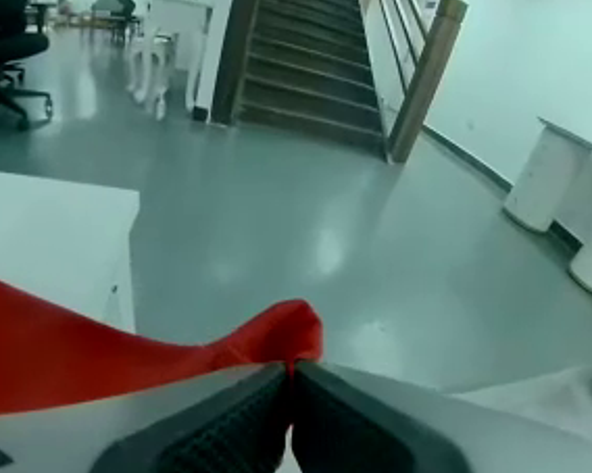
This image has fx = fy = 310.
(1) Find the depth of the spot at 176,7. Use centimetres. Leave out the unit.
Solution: 166.1
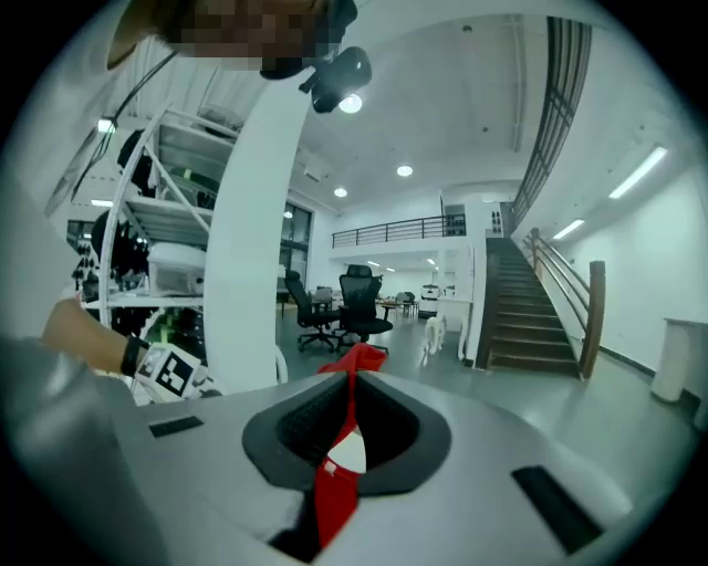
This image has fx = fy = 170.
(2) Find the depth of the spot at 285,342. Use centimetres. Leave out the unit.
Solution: 188.4
